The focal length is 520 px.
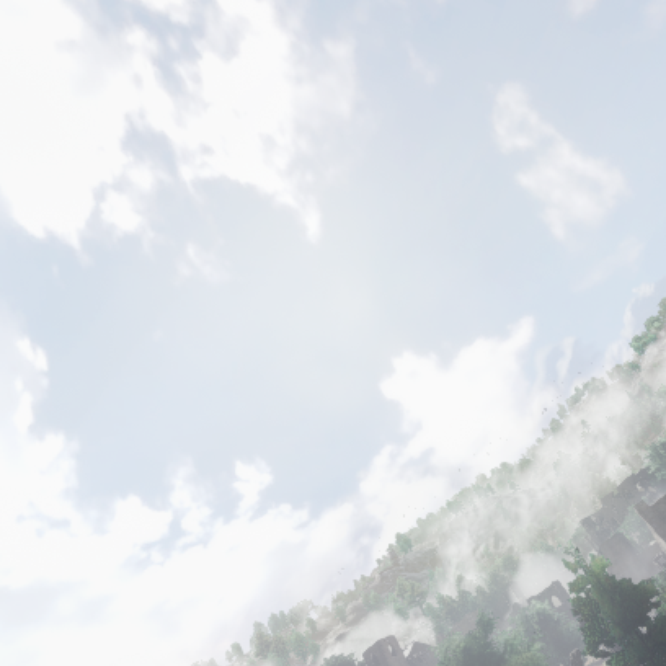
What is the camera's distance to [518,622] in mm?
63456

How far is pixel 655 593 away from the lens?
23.4 meters

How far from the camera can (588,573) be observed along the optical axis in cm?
2571

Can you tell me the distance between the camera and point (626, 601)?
24.2m

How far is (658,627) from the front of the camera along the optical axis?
23.1 meters

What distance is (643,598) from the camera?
23710 mm

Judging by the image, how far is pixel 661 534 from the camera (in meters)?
51.2
